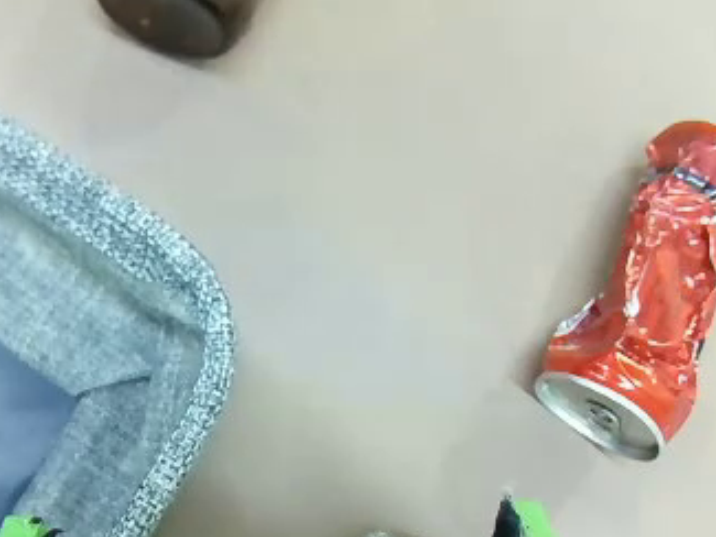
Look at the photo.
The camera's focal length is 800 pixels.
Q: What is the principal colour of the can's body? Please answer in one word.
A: Red
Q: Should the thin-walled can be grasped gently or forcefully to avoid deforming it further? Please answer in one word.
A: Gently
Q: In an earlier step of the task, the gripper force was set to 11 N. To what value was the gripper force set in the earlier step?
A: The gripper force was set to 11 N.
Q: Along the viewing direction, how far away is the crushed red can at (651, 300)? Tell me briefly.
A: Roughly 26.5 cm.
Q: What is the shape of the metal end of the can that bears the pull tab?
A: The metal end of the can is round.
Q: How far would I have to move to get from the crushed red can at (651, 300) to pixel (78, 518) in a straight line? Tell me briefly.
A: Straight line: 19.9 cm.
